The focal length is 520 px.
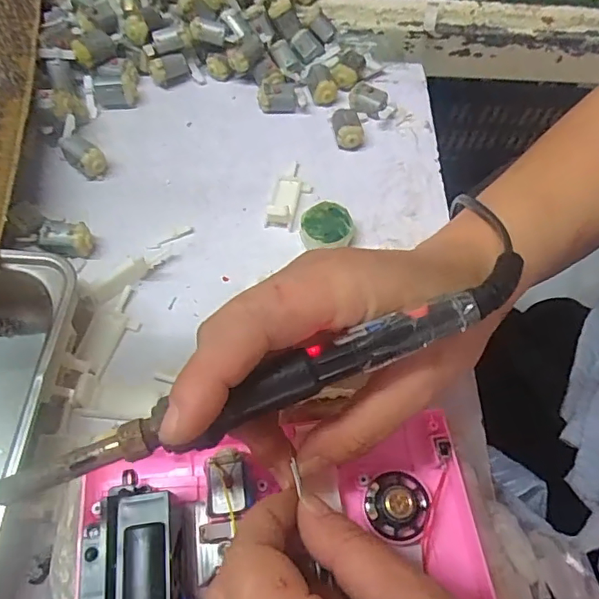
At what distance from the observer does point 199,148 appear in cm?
37.2

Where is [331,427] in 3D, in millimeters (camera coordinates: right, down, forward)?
(12, 48, 193)

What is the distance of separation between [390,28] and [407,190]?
164mm

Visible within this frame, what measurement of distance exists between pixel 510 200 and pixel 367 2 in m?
0.284

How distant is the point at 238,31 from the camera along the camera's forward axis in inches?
16.19

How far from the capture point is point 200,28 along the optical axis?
15.19 inches

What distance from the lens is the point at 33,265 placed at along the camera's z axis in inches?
10.62

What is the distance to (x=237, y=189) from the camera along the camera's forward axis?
1.162ft

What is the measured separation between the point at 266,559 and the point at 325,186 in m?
0.261

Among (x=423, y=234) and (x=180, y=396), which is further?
(x=423, y=234)

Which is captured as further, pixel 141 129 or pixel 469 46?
pixel 469 46

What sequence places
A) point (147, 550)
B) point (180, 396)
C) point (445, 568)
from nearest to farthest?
point (180, 396)
point (147, 550)
point (445, 568)

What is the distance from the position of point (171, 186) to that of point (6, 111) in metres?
0.106

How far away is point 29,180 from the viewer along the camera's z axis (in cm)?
34.7

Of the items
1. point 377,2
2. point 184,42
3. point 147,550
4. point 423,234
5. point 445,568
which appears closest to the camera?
point 147,550

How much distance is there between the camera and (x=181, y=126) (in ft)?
1.253

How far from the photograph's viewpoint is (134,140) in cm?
37.0

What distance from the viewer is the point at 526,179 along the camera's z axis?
268 mm

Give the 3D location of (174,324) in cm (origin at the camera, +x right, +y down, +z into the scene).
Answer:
(-7.4, 1.5, 30.4)

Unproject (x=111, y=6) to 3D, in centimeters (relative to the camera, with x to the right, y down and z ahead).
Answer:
(-14.4, -22.4, 39.9)

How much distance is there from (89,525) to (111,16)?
36.2 centimetres

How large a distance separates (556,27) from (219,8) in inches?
11.38

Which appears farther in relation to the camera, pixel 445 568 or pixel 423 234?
pixel 423 234
